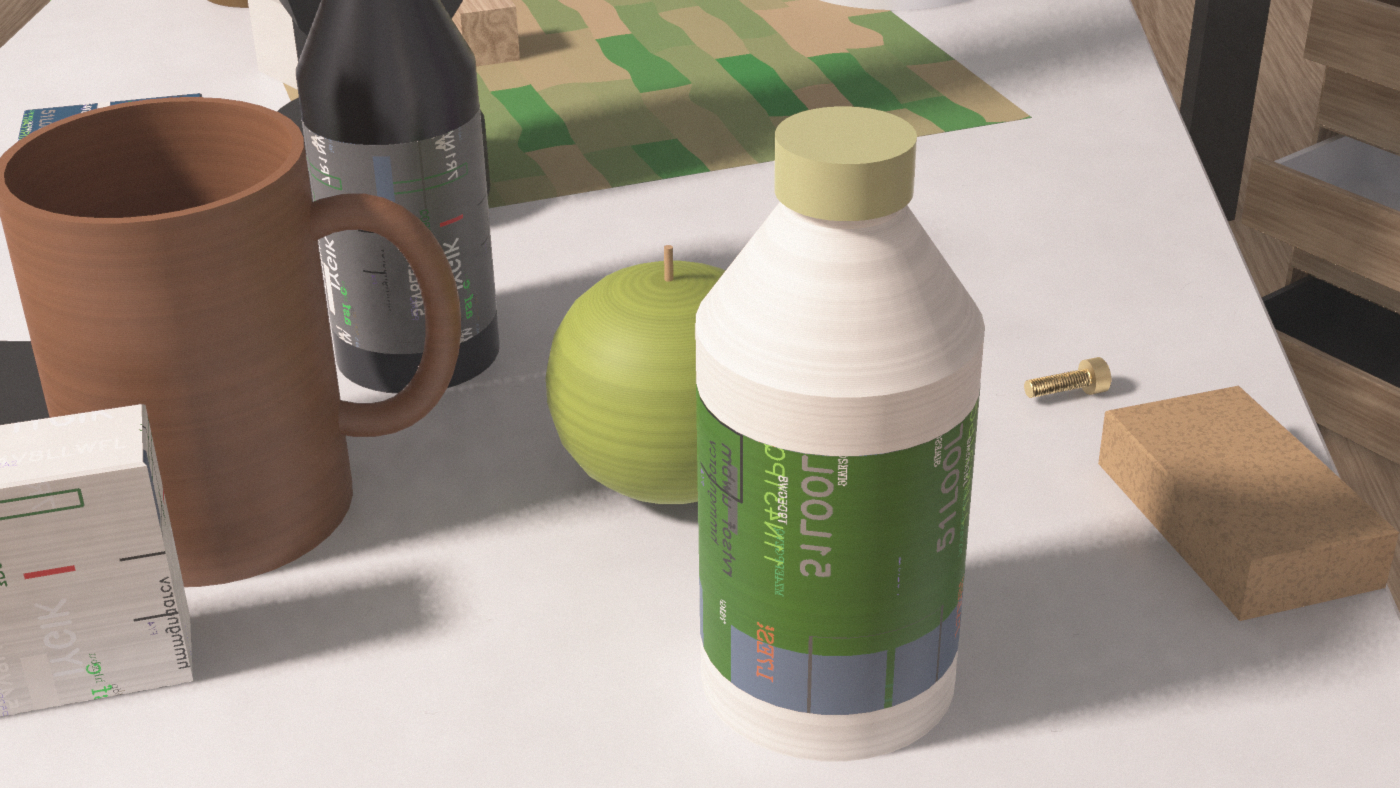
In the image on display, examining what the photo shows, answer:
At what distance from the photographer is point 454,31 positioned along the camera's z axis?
0.533m

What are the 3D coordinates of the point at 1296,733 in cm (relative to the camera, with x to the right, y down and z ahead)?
(14.6, 8.3, 43.3)

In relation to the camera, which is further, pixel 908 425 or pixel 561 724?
pixel 561 724

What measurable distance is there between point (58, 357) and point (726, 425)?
184 mm

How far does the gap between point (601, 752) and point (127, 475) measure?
0.131m

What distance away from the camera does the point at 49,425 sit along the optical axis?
1.416 ft

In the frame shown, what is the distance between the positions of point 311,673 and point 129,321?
0.101 meters

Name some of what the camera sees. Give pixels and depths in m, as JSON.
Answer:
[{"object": "mug", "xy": [210, 313], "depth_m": 0.447}, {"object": "box", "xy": [1246, 502], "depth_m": 0.480}]

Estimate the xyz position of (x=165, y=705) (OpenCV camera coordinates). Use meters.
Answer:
(-0.135, 0.079, 0.447)

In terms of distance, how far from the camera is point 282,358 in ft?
1.534

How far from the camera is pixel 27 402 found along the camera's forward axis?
0.554 meters

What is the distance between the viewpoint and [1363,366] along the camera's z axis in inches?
81.91

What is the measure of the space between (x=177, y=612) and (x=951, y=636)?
19.1 centimetres

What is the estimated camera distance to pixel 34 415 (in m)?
0.547

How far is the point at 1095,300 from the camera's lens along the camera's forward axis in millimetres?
617

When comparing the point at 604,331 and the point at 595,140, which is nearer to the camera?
the point at 604,331

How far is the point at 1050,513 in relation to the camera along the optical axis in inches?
20.13
